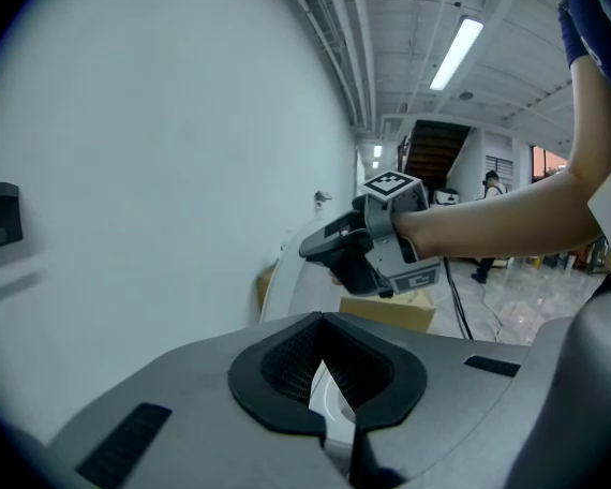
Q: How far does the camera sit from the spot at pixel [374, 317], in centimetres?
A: Roughly 57.1 centimetres.
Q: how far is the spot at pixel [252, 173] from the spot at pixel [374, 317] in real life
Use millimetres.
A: My estimate is 785 millimetres.
